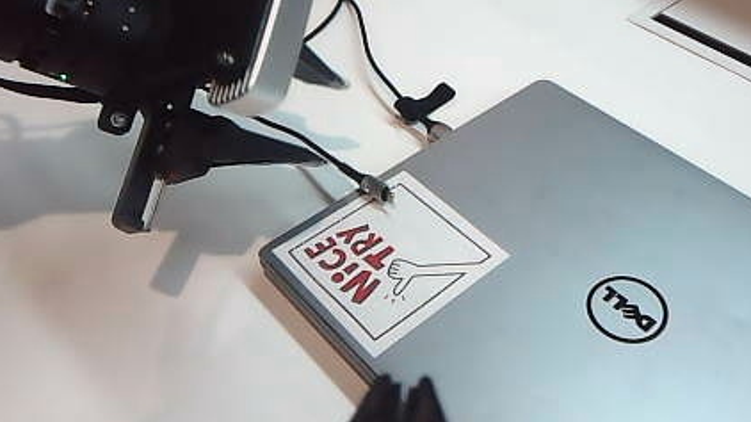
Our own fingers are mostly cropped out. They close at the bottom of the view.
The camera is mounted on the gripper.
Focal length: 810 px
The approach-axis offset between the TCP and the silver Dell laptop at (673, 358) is 0.203m.
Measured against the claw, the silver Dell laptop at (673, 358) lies right.
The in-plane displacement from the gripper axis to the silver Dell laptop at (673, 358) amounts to 0.095m to the right and 0.225m down.
